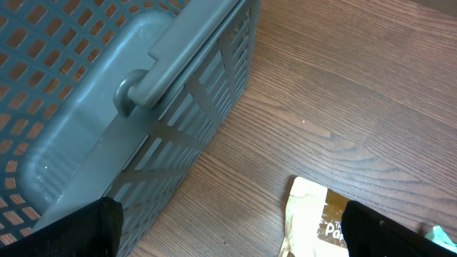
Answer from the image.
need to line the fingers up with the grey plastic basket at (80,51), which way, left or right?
left
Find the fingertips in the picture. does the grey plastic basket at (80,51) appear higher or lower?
higher
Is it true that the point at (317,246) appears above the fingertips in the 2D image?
no
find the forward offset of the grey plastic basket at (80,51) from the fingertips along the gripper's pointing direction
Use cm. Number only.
29.3
